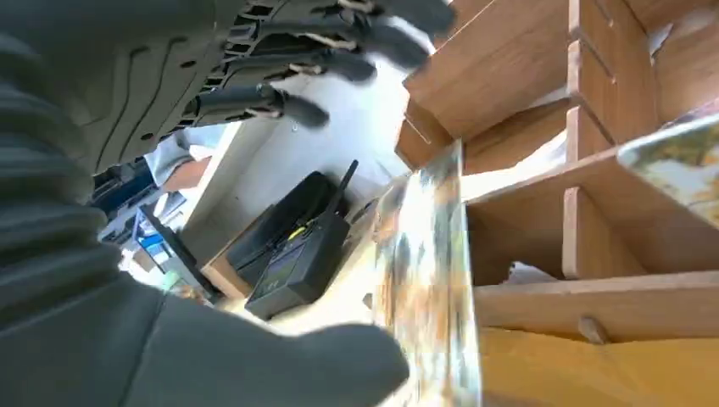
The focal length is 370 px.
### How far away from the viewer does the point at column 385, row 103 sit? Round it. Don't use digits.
Sixty centimetres

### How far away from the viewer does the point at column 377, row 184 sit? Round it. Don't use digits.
Seventy-one centimetres

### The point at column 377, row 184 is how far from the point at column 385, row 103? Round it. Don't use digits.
Seventeen centimetres

